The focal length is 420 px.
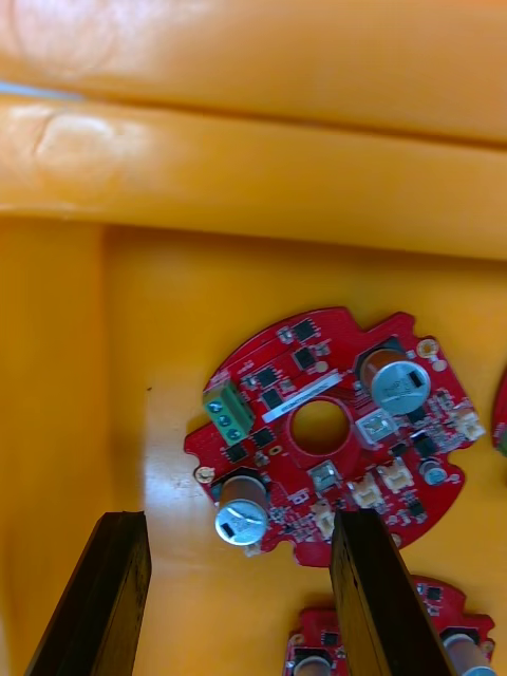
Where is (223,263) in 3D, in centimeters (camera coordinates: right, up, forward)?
(-0.6, 1.9, 12.5)

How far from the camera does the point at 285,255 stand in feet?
0.411

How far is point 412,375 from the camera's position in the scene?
0.114 m

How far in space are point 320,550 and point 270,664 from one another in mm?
83

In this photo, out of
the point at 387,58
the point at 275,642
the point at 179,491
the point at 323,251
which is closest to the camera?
the point at 387,58

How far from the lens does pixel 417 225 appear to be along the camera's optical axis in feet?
0.198

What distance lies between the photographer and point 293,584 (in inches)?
6.61

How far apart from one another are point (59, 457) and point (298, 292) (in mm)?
82

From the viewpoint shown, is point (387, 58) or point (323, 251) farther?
point (323, 251)

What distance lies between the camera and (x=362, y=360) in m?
0.131

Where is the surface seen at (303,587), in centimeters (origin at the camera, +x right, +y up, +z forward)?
(2.5, -10.7, 16.8)

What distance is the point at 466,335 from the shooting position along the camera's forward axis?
0.136m

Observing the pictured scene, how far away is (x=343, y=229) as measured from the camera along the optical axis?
0.060 m

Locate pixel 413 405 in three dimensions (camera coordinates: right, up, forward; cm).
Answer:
(4.8, -2.2, 11.6)

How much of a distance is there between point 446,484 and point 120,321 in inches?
4.70

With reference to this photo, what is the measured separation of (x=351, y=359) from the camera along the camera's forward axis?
13.2cm

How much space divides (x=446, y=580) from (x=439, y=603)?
0.41 inches

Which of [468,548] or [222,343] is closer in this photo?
[222,343]

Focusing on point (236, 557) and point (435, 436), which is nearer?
point (435, 436)

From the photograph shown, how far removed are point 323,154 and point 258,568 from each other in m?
0.162

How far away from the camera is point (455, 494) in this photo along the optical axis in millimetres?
138

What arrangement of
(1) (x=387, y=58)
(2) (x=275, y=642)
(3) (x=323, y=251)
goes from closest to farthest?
(1) (x=387, y=58) → (3) (x=323, y=251) → (2) (x=275, y=642)

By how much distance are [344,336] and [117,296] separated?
7.1 cm
